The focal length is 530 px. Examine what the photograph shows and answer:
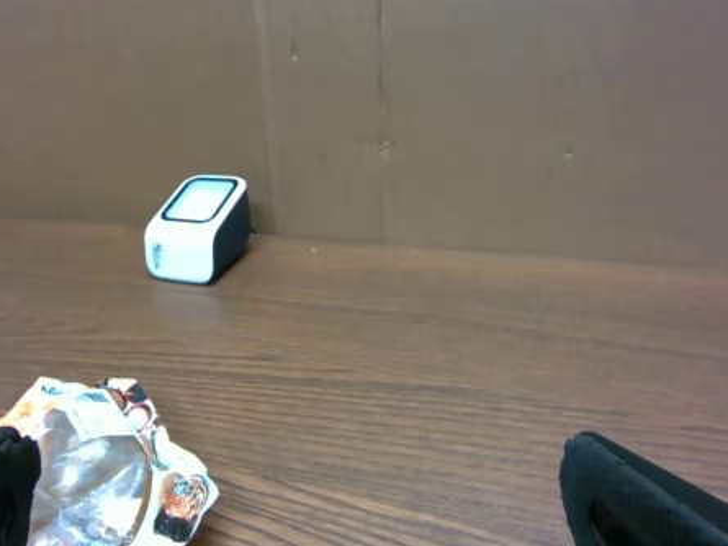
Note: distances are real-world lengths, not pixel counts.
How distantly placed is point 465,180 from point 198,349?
0.342 metres

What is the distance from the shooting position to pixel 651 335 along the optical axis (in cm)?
47.0

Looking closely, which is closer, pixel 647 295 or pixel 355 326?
pixel 355 326

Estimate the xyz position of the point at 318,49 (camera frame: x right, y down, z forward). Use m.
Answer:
(-0.052, -0.250, 0.587)

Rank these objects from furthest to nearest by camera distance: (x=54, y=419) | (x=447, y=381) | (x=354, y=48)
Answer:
(x=354, y=48), (x=447, y=381), (x=54, y=419)

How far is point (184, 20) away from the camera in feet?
2.019

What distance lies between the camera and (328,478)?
332mm

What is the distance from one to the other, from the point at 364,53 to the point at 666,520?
1.880 feet

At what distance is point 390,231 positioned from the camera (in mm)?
657

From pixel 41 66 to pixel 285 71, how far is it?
383 millimetres

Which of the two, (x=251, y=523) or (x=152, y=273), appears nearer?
(x=251, y=523)

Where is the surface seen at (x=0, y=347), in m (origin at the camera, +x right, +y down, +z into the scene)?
(-0.343, 0.071, 0.467)

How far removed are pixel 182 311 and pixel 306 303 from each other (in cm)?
12.6

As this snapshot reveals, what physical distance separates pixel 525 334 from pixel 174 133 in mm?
505

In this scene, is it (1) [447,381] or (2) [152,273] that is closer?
(1) [447,381]

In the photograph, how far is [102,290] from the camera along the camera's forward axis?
56.8 cm

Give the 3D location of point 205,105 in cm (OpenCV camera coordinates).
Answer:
(-20.2, -21.4, 65.5)

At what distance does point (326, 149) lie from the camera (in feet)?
2.083

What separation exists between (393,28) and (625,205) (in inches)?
11.92

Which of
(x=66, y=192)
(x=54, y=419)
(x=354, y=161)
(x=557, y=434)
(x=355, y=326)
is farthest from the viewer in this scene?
(x=66, y=192)

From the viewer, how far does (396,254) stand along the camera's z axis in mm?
633

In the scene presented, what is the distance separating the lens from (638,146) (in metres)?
0.547

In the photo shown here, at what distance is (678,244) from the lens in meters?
0.577
